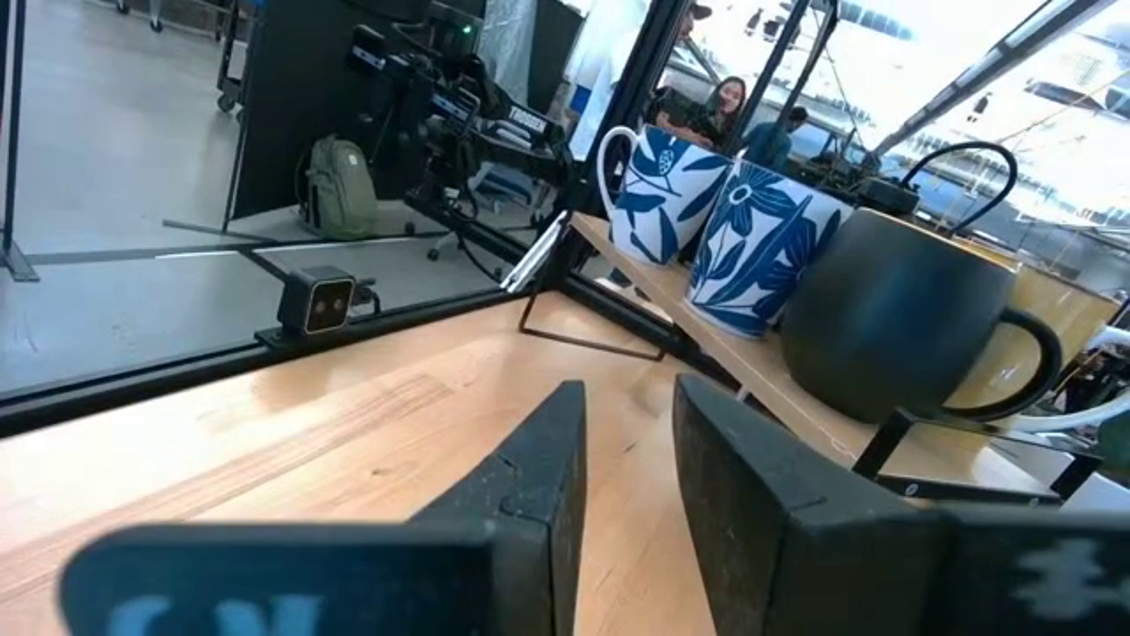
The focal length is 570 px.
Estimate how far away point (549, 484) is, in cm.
6.6
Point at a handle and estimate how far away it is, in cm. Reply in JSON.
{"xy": [994, 412], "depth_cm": 30.5}
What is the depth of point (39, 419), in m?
0.30
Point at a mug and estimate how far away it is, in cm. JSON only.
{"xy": [677, 174], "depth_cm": 44.8}
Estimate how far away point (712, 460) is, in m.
0.08
